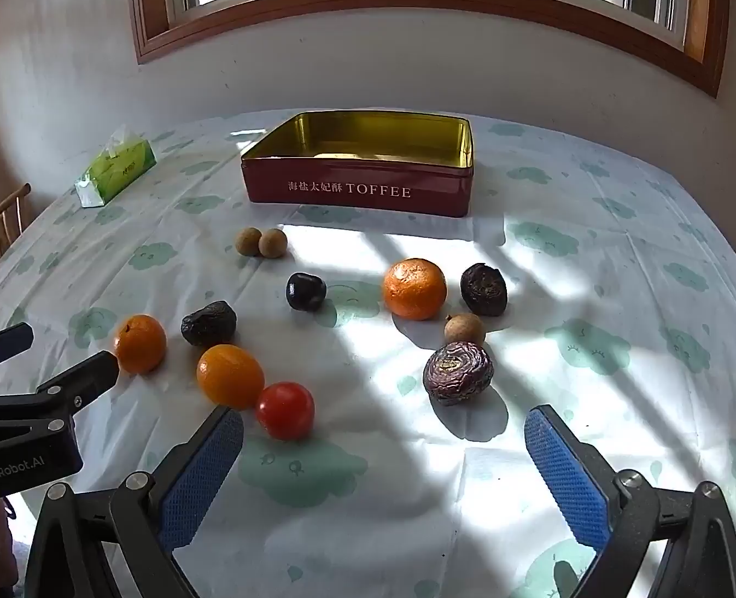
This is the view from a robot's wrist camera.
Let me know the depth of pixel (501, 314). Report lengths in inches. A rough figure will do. 9 in
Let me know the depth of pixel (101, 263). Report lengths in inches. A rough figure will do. 12 in
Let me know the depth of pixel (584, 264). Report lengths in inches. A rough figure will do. 10 in
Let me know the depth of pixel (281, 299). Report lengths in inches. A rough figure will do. 9 in
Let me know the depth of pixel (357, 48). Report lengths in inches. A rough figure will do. 23 in
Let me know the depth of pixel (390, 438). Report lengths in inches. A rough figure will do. 7 in
